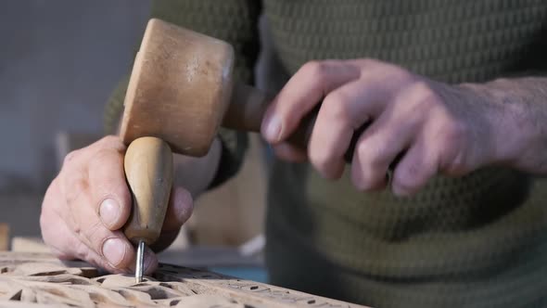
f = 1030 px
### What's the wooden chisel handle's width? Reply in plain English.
The wooden chisel handle is roughly 3.8cm across.

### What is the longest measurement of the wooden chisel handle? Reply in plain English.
The overall length of the wooden chisel handle works out to 9.5cm.

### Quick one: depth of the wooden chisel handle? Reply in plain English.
The distance from the camera to the wooden chisel handle is 92.6cm.

